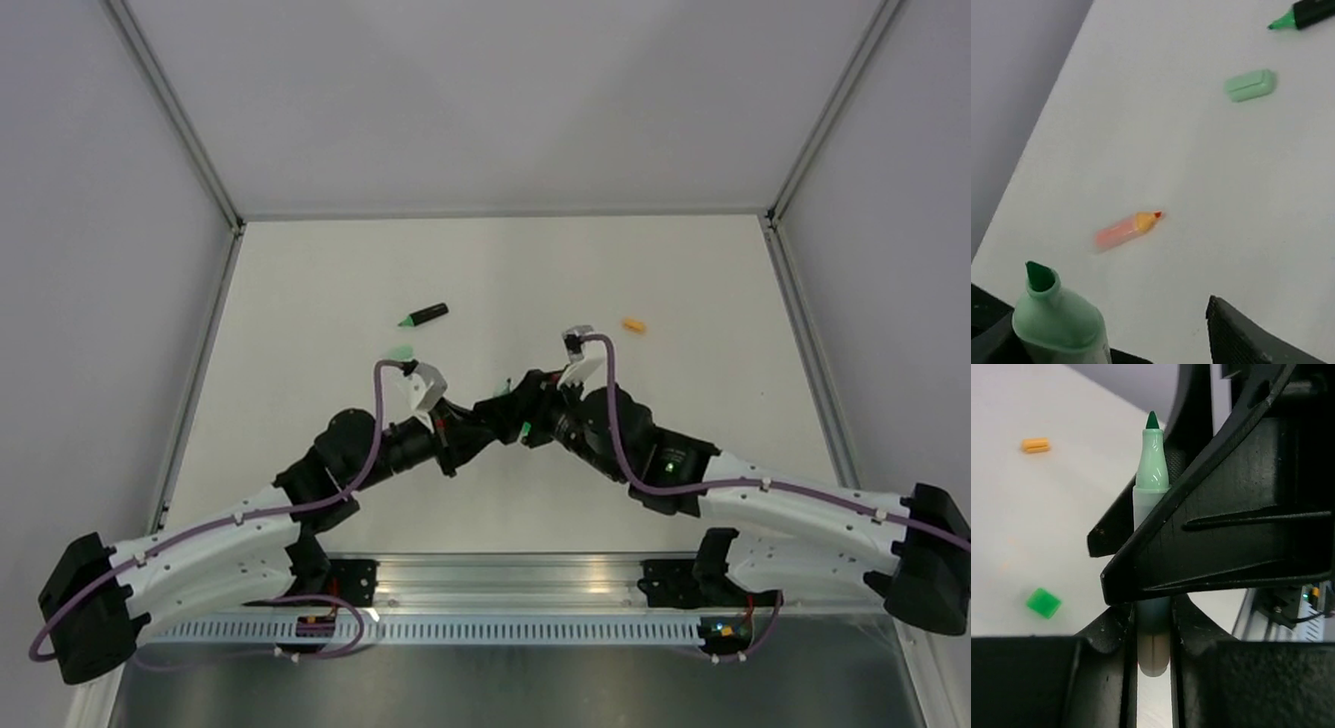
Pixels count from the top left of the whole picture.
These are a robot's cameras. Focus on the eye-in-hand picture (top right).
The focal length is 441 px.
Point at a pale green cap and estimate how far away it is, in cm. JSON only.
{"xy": [1251, 84], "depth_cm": 41.1}
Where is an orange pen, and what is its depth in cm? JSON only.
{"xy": [1126, 227], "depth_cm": 46.7}
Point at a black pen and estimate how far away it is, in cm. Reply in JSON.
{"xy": [1329, 2], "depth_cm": 38.2}
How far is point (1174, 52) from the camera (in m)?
0.518
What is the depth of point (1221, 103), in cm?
44.5
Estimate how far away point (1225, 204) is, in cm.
40.6
